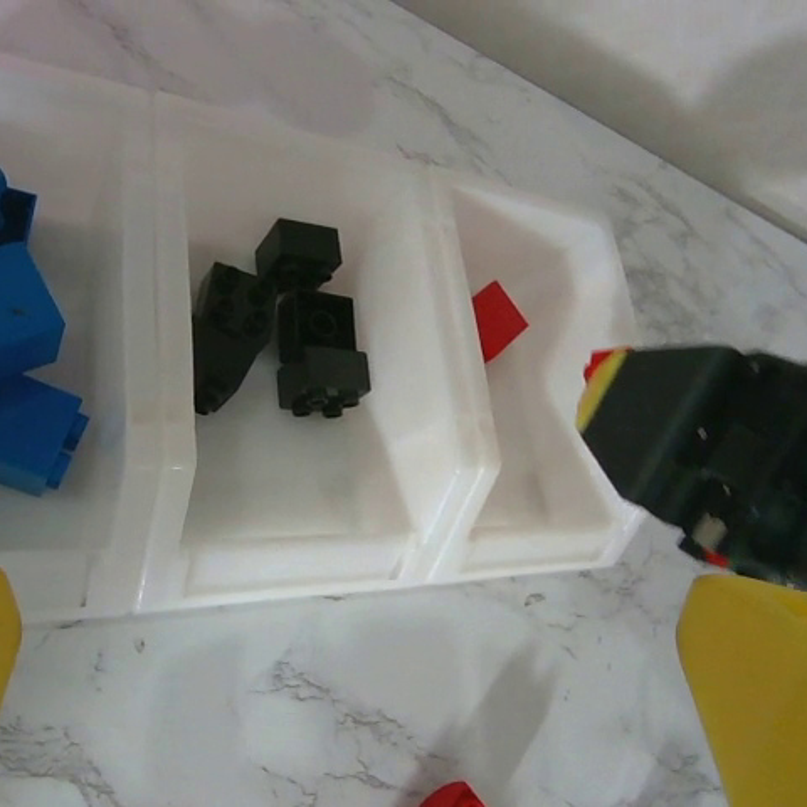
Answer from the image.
- the containers at pixel [310, 582] L/R: Left
- fingertip plane to the containers at pixel [310, 582]: 117 millimeters
